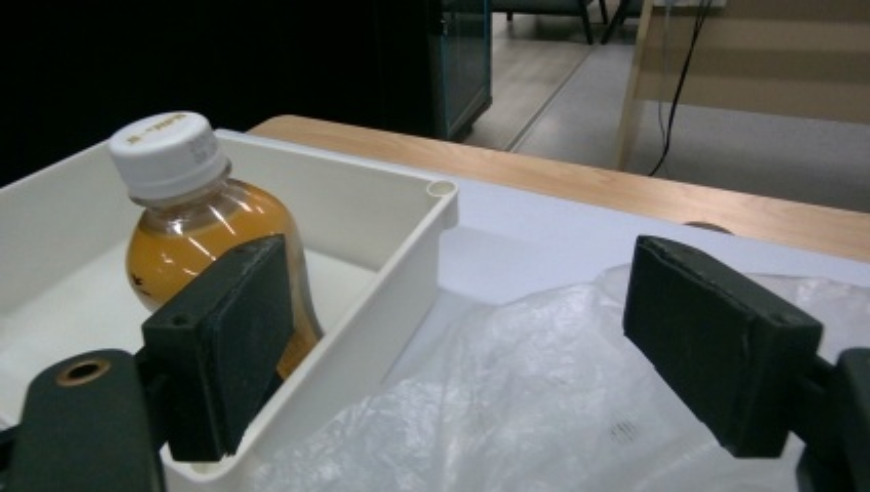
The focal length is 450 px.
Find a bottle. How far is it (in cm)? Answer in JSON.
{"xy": [210, 212], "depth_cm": 14.4}
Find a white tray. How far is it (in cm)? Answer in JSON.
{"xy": [372, 210], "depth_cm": 30.5}
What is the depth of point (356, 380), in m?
0.21
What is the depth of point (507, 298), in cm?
29.8
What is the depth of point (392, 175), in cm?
28.2
